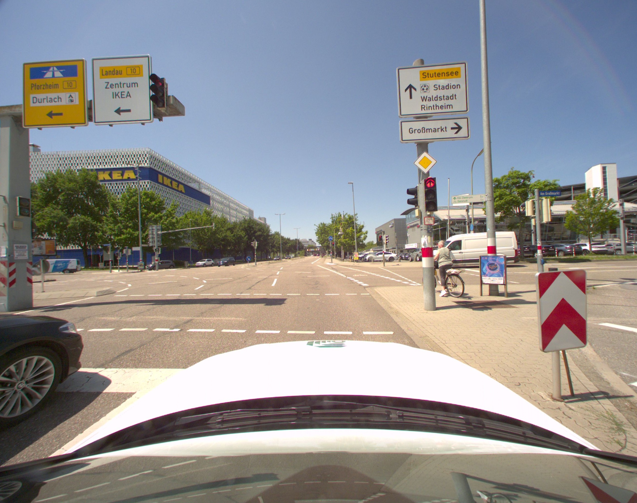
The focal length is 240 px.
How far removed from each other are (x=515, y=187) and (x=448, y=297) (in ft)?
63.9

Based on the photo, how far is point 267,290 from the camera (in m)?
9.37

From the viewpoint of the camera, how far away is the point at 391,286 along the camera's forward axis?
32.6ft

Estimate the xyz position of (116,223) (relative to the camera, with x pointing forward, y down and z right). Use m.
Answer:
(46.27, -5.19, -40.14)

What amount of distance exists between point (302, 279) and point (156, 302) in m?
6.95

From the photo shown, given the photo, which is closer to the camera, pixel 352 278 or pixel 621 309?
pixel 621 309

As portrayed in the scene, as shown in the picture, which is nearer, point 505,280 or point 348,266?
point 505,280

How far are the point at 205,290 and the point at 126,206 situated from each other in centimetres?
4690

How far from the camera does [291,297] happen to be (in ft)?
26.2

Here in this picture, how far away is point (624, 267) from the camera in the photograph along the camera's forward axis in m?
14.0

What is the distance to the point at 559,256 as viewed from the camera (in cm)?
2379

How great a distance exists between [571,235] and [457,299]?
5164cm

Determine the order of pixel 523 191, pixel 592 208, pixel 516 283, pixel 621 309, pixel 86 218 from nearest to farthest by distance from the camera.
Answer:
pixel 621 309 → pixel 516 283 → pixel 523 191 → pixel 592 208 → pixel 86 218

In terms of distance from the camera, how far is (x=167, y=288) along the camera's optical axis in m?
10.9

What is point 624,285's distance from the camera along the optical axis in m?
8.26

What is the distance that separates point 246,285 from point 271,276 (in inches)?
163

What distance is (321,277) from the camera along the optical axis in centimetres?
1397

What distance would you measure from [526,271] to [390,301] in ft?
39.0

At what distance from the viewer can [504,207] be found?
2025cm

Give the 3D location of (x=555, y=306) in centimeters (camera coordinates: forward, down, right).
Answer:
(601, 141, 585)

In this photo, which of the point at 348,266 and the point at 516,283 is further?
the point at 348,266

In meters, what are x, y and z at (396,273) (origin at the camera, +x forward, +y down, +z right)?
(15.14, 1.47, 4.65)

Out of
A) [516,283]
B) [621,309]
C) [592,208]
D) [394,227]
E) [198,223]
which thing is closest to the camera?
[621,309]
